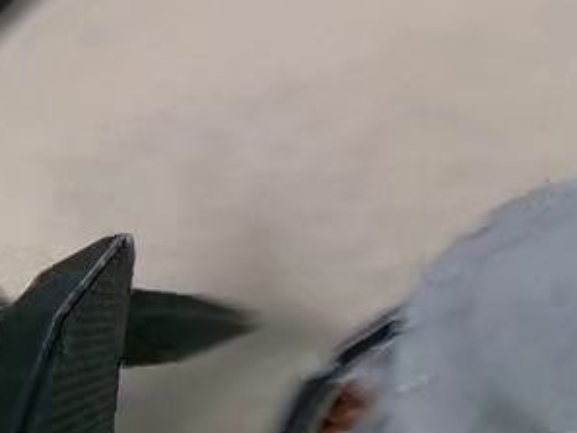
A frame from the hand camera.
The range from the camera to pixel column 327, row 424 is 0.182 meters.
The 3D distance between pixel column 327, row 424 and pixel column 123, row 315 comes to 0.092 meters.
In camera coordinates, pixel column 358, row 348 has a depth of 0.189 meters.
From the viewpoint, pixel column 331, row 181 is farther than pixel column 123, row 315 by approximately 0.166 meters.
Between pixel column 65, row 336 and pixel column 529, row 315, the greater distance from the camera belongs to pixel column 529, row 315.
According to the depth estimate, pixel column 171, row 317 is 0.199 meters from the camera.
